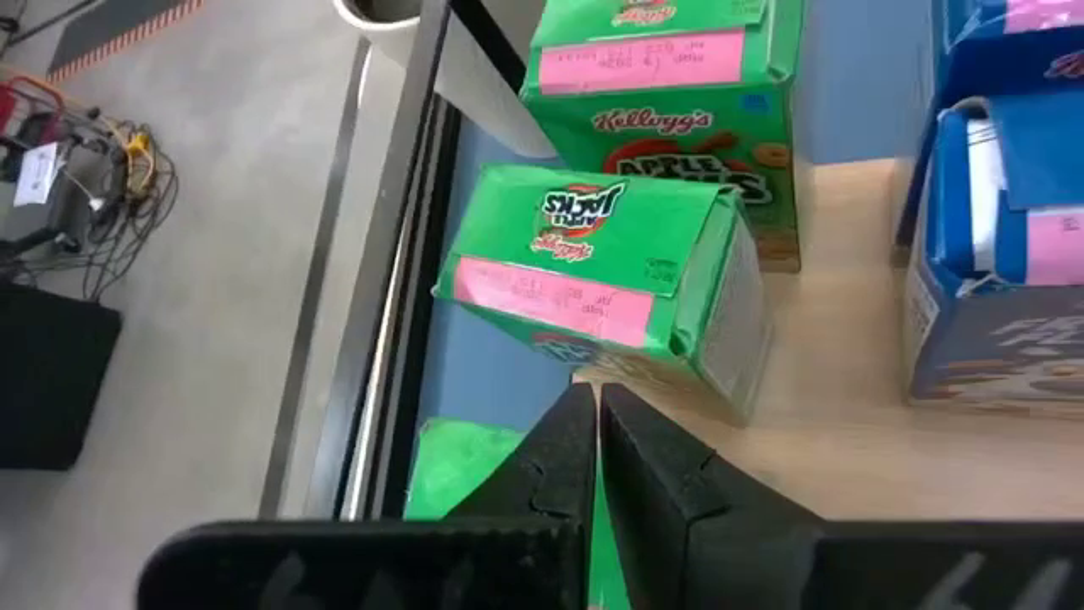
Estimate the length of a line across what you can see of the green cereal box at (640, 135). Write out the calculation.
Actual size ≈ 7.0 cm
Edge pixels: (549, 135), (795, 135)
Size in the image = 795 − 549 = 246 px
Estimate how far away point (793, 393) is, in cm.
21.2
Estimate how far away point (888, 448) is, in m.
0.193
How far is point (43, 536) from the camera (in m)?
1.922
